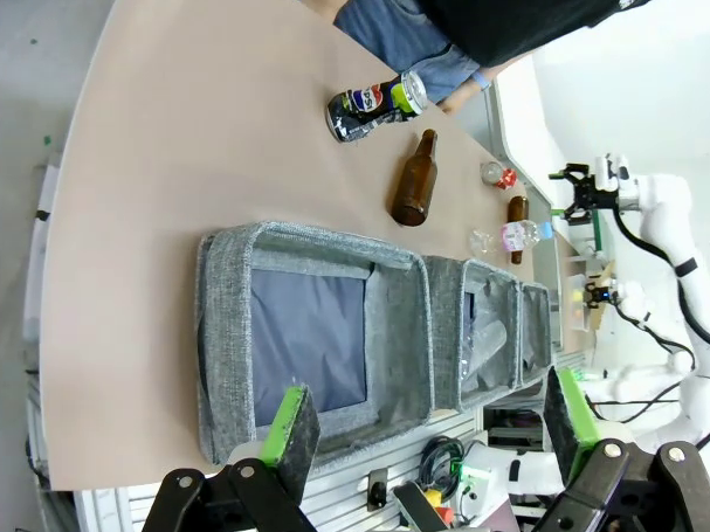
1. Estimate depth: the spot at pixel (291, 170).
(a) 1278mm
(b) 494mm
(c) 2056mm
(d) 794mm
(b)
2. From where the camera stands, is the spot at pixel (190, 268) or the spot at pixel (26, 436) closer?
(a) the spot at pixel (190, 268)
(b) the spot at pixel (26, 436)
(a)
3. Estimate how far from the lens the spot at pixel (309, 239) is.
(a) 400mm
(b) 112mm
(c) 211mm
(a)
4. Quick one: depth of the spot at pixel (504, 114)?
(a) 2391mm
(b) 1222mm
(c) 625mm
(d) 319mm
(b)
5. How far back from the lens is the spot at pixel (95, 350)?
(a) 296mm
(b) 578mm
(a)
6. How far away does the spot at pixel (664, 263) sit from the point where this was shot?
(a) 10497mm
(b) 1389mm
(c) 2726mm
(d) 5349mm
(c)
